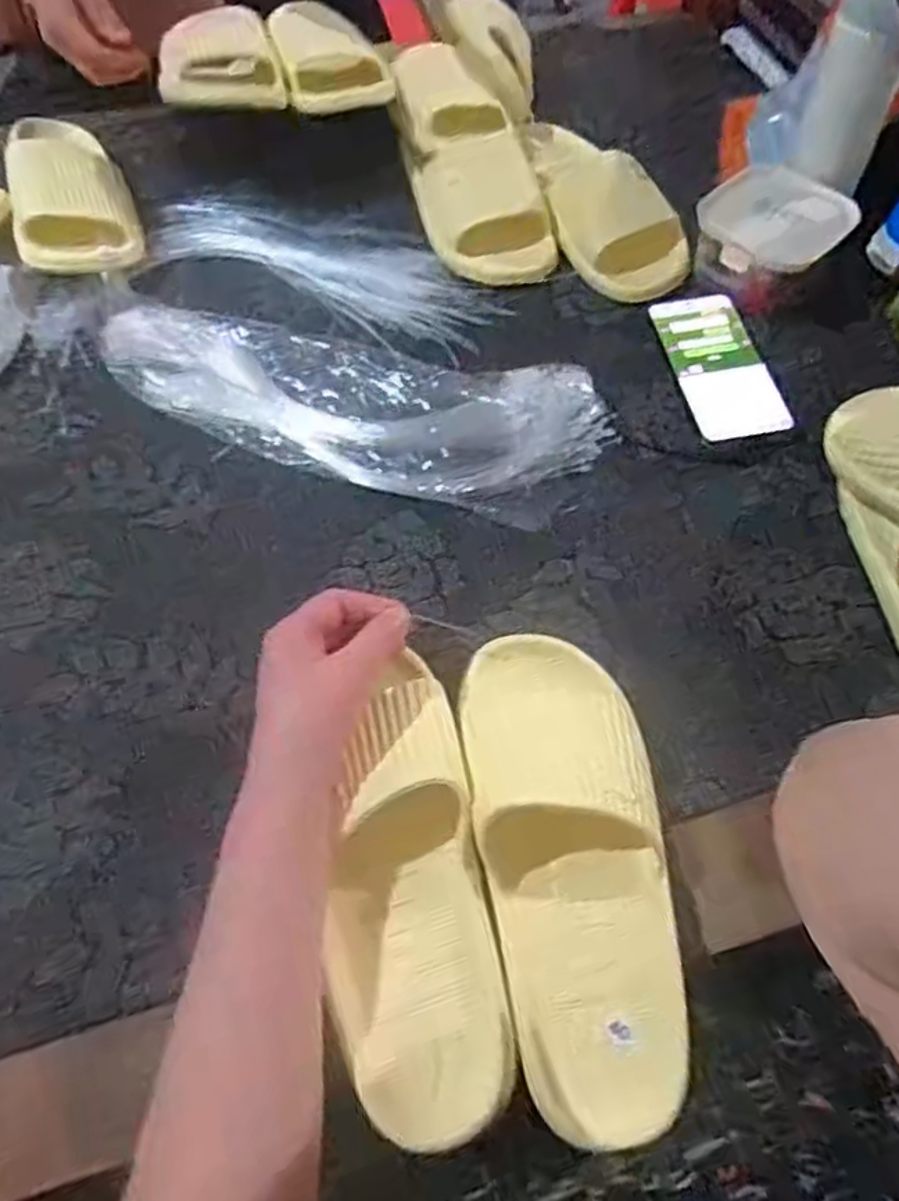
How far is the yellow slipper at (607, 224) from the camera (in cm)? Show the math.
Edge pixels: (532, 122), (663, 297)
True size across the view ≈ 20.6 cm
Apparent size = √((663 - 532)² + (297 - 122)²) = 219 px
Focal length ≈ 810 px
Depth = focal length × true size / apparent size = 810 × 20.6 / 219 = 76.2 cm
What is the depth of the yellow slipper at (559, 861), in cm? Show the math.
Edge pixels: (537, 633), (621, 1150)
True size across the view ≈ 28.4 cm
Apparent size = √((621 - 537)² + (1150 - 633)²) = 524 px
Depth = focal length × true size / apparent size = 810 × 28.4 / 524 = 43.9 cm
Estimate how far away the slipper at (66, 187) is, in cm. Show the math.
Edge pixels: (74, 123), (74, 275)
True size across the view ≈ 14.4 cm
Apparent size = 275 - 123 = 152 px
Depth = focal length × true size / apparent size = 810 × 14.4 / 152 = 76.7 cm
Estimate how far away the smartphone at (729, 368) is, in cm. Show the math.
Edge pixels: (687, 297), (751, 437)
True size across the view ≈ 12.6 cm
Apparent size = √((751 - 687)² + (437 - 297)²) = 154 px
Depth = focal length × true size / apparent size = 810 × 12.6 / 154 = 66.3 cm
